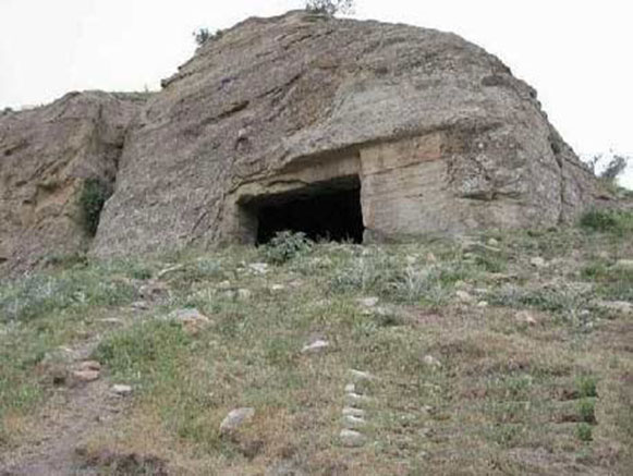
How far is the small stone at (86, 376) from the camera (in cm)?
762.9
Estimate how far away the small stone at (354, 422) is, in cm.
630.1
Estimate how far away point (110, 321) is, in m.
9.39
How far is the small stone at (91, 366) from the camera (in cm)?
783.4
